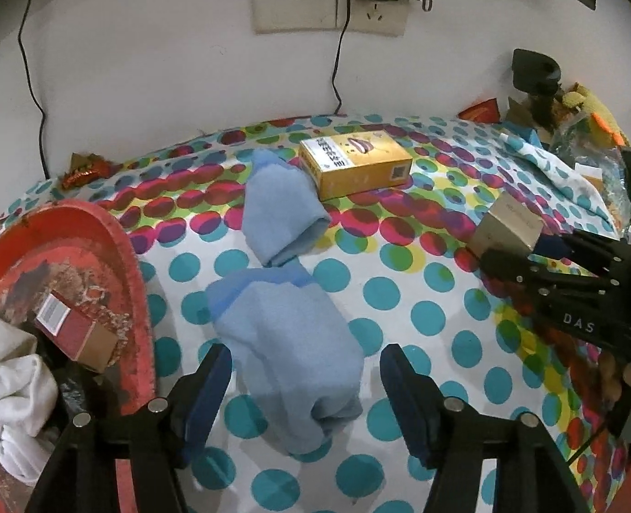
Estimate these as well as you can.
Q1. Given the spot at pixel (506,386) and the spot at pixel (417,86), return the one farther from the camera.
A1. spot at pixel (417,86)

Q2. Is the spot at pixel (275,207) nearer the camera than the spot at pixel (384,197), or is it the reverse?
A2. spot at pixel (275,207)

Q3. Could you check which is nearer to the camera, the spot at pixel (272,503) or the spot at pixel (223,135)?
A3. spot at pixel (272,503)

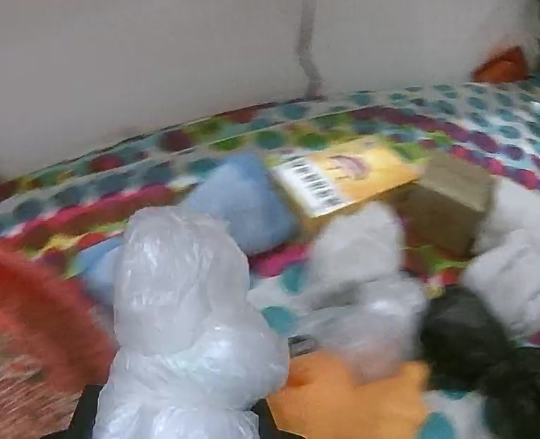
Q4. Given the spot at pixel (329,118) and the spot at pixel (336,258), return the one farther from the camera.
A4. spot at pixel (329,118)

Q5. Is the spot at pixel (36,251) nearer the camera than the spot at pixel (430,29), or is it the reverse?
A5. spot at pixel (36,251)

Q6. Could you check which is nearer to the camera, the spot at pixel (142,236) or the spot at pixel (397,248)?
A6. spot at pixel (142,236)

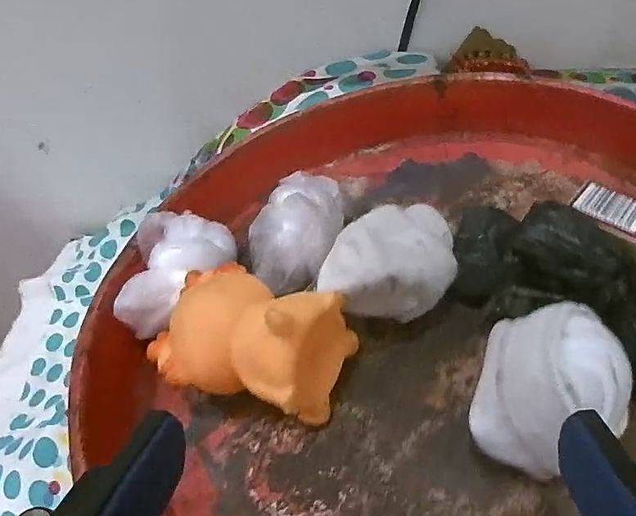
Q7. Given the spot at pixel (95,92) and the spot at pixel (313,325), return the one farther from the camera.
A7. spot at pixel (95,92)

Q8. Is the spot at pixel (16,267) nearer the camera than the spot at pixel (588,61), or is it the reverse?
A8. spot at pixel (588,61)

Q9. Could you check which is nearer to the camera, the spot at pixel (16,109) or the spot at pixel (539,313)?
A9. spot at pixel (539,313)

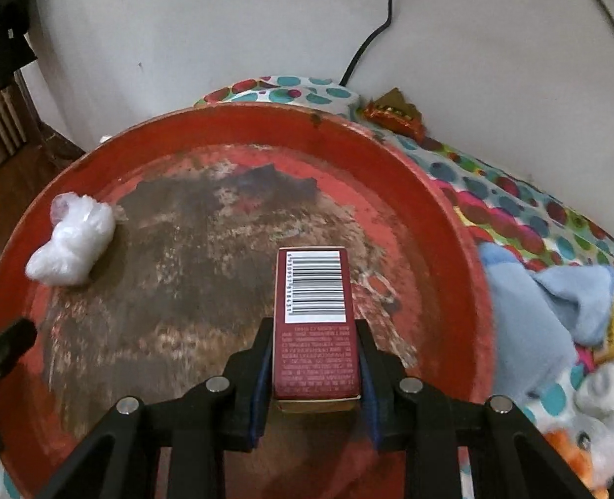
Q10. Given the spot at pixel (557,121) and the spot at pixel (556,175), return the one farther from the camera.
A10. spot at pixel (556,175)

Q11. Is the spot at pixel (507,349) nearer the camera than the spot at pixel (428,278), or is it the reverse?
A11. spot at pixel (507,349)

Q12. Could you check which is nearer to the camera, the spot at pixel (217,22) or the spot at pixel (504,398)?
A12. spot at pixel (504,398)

